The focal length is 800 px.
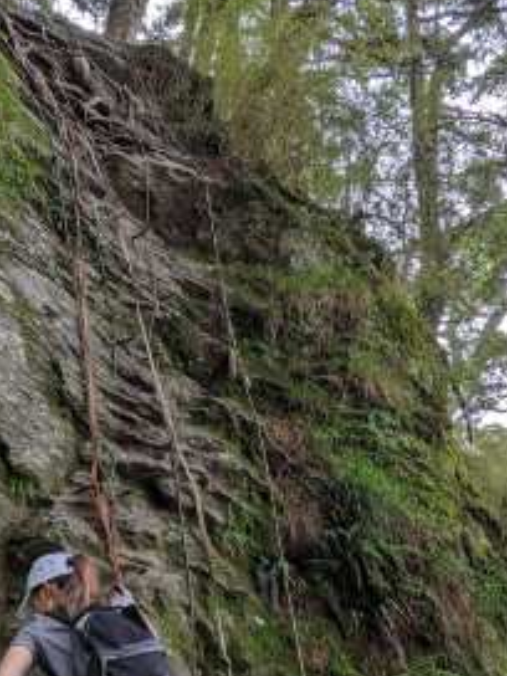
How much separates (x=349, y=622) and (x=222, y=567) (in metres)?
0.94

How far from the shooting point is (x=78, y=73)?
24.2ft

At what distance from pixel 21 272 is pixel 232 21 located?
4181 millimetres

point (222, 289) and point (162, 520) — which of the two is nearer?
point (162, 520)

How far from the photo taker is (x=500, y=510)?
7.47 meters

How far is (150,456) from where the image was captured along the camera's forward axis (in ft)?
15.3

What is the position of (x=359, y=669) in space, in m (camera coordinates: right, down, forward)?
(0.62, 1.96, 4.62)

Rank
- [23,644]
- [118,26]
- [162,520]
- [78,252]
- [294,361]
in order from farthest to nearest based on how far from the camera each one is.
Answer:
[118,26]
[294,361]
[78,252]
[162,520]
[23,644]

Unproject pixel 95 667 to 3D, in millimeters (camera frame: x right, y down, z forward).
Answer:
(-549, 1149, 2647)

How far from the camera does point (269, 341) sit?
250 inches

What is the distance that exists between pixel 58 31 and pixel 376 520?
17.7 ft

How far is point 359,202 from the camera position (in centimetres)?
957

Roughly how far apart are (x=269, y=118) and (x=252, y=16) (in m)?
1.31

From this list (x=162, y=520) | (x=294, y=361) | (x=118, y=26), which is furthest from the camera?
(x=118, y=26)

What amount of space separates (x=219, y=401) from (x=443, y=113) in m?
6.17

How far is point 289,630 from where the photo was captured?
4536 mm

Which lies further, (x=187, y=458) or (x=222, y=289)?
(x=222, y=289)

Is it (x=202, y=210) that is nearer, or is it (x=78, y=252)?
(x=78, y=252)

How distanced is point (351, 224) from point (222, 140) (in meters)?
1.47

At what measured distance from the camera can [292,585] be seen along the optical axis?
4.77m

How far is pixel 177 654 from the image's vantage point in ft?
12.3

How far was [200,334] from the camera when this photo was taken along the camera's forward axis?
5.97 metres

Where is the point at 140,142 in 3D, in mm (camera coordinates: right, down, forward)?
(-1007, -1681, 7154)
